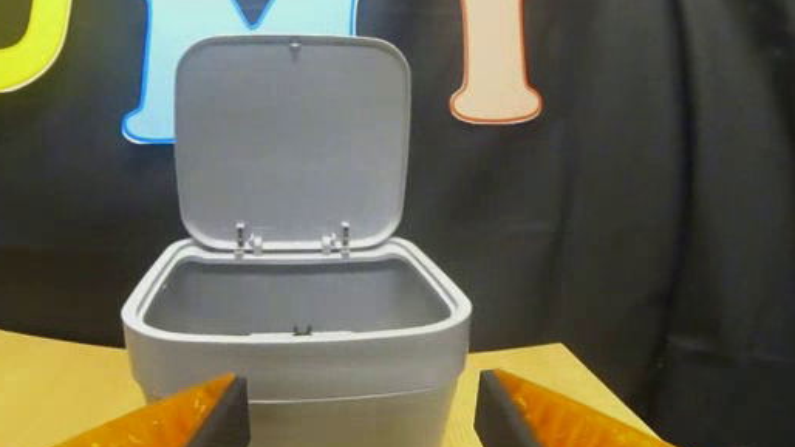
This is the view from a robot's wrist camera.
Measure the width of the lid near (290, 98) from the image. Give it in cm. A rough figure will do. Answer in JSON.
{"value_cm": 20}
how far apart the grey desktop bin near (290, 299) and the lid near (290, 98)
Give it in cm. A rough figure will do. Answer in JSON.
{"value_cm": 20}
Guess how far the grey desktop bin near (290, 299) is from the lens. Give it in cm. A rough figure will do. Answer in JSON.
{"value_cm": 42}
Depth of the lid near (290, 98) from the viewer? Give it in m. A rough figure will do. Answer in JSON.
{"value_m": 0.39}
